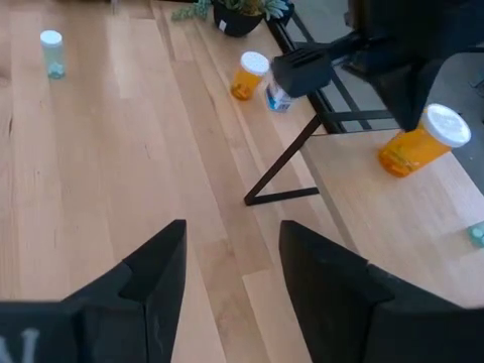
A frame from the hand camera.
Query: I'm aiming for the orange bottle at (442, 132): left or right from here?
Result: right
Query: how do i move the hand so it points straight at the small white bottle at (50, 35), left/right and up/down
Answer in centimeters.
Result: 21.0 cm to the left, 8.4 cm up
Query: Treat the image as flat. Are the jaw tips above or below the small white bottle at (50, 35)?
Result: below
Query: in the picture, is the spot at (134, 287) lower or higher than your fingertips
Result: lower
